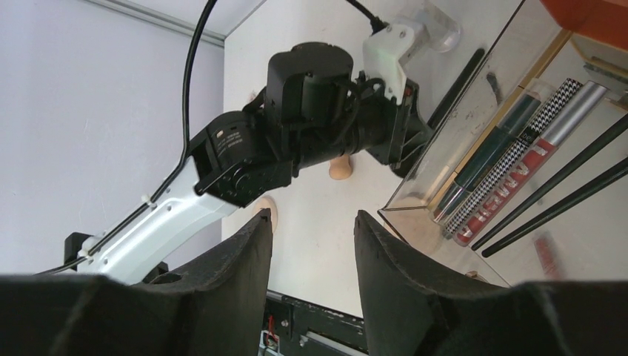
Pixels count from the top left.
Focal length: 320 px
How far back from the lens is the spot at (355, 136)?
32.9 cm.
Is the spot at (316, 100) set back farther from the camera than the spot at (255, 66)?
No.
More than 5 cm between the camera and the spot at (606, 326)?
No.
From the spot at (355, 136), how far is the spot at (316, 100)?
7.7 cm.
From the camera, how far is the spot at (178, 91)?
92.7 cm.
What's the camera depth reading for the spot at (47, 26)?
74.1 cm.
